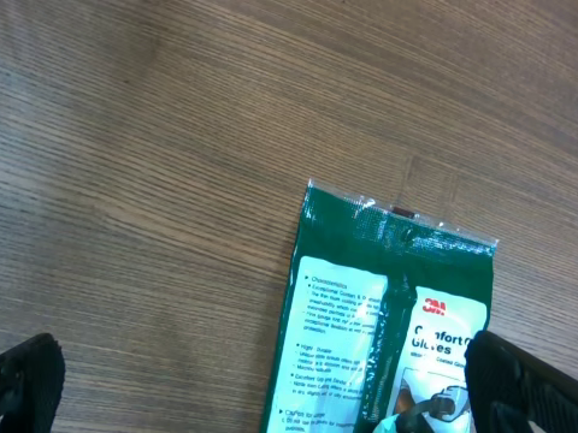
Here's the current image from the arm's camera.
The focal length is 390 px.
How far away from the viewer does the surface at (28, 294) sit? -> 18 centimeters.
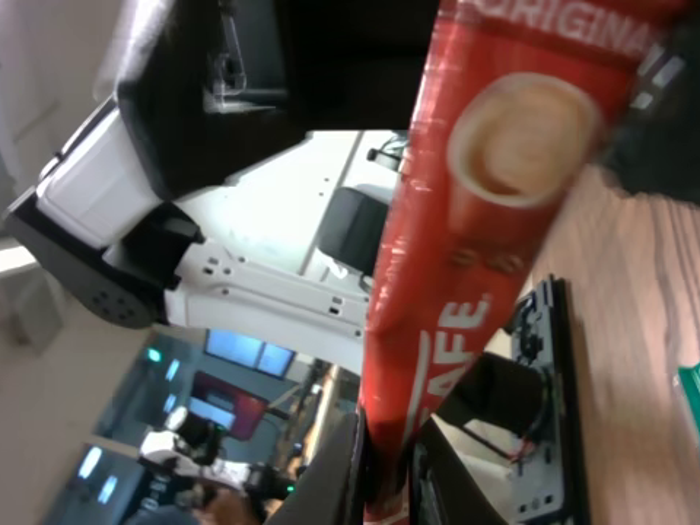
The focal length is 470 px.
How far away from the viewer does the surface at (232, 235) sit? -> 347 centimeters.
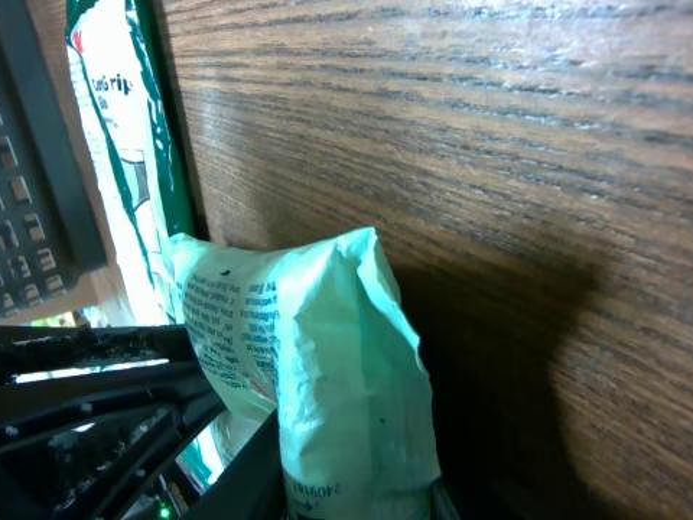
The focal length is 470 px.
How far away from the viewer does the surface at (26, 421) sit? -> 11 centimeters.
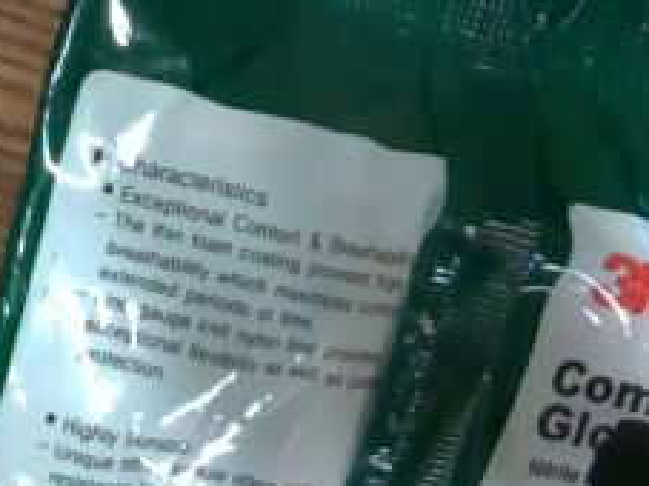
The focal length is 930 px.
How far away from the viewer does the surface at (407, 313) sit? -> 14 centimeters.
